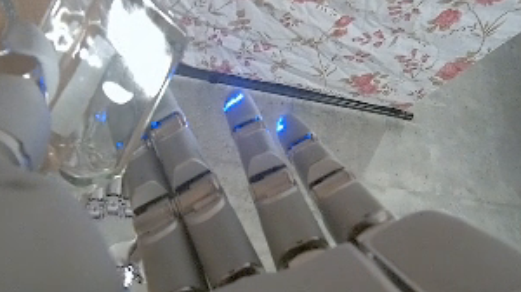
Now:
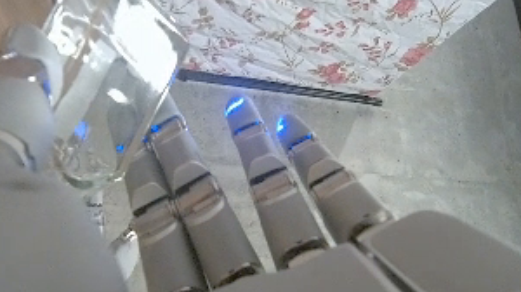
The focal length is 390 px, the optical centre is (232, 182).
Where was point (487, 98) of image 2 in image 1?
[520, 119]
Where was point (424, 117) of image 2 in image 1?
[454, 134]
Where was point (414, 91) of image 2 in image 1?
[445, 107]
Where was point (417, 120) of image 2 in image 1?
[447, 137]
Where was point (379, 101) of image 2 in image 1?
[409, 115]
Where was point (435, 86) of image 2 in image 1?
[466, 103]
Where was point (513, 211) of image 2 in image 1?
out of view
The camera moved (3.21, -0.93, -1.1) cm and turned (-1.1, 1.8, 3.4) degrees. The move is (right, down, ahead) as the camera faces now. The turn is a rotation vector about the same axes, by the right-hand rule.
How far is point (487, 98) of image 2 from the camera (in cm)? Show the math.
Same point in image 1: (520, 119)
Lens distortion: small, but non-square pixels can throw off triangulation
Estimated depth ≈ 133.5 cm
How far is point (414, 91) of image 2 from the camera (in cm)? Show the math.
Same point in image 1: (445, 107)
Lens distortion: small, but non-square pixels can throw off triangulation
Estimated depth ≈ 125.8 cm
